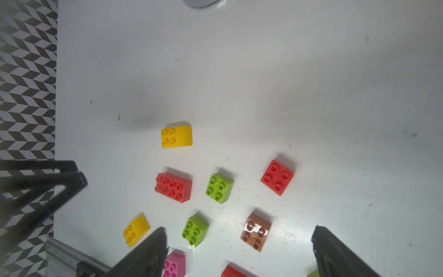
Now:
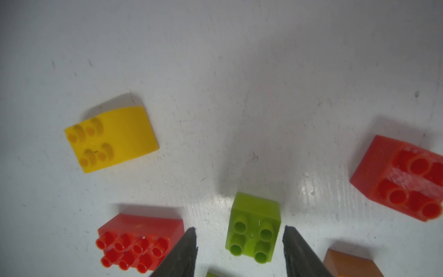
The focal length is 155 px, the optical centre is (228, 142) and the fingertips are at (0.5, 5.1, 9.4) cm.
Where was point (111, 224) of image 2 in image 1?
[163, 173]
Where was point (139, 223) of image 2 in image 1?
[173, 176]
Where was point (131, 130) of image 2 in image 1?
[184, 135]
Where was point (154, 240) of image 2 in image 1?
[178, 184]
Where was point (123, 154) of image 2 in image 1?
[178, 143]
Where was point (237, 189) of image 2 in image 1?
[218, 171]
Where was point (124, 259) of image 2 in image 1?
[164, 189]
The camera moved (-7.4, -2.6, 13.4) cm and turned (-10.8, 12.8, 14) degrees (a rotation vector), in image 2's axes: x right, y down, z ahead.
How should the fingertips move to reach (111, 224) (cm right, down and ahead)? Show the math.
Same point in image 1: (163, 173)
Lens distortion: small
With the camera's turn undone = (163, 173) rotated by (10.8, -12.8, -14) degrees = (128, 166)
Shift in y = 166 - 224 = -58 px
Pixels from centre = 166 - 142 = 24 px
Depth = (focal length * move down - pixels from centre * move ahead) / shift = (155 * (-2.6) - 24 * 13.4) / (-58) = (-403 - 321.6) / (-58) = -724.6 / (-58) = 12.5 cm
Right of the camera: about -9.5 cm
Down from the camera: about 6.1 cm
Offset = (right, down, depth) - fingertips = (-9.5, 6.1, 12.5) - (0.5, 5.1, 9.4) = (-10.0, 1.0, 3.1) cm
Would the fingertips close on that exact spot? no
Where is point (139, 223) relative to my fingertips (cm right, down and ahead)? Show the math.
Same point in image 1: (173, 176)
Lens distortion: small
With the camera's turn undone = (173, 176) rotated by (10.8, -12.8, -14) degrees = (140, 166)
Shift in y = 166 - 223 = -57 px
Pixels from centre = 166 - 142 = 24 px
Depth = (focal length * move down - pixels from centre * move ahead) / shift = (155 * (-2.6) - 24 * 13.4) / (-57) = (-403 - 321.6) / (-57) = -724.6 / (-57) = 12.7 cm
Right of the camera: about -7.4 cm
Down from the camera: about 6.1 cm
Offset = (right, down, depth) - fingertips = (-7.4, 6.1, 12.7) - (0.5, 5.1, 9.4) = (-7.9, 1.0, 3.3) cm
Would the fingertips close on that exact spot? no
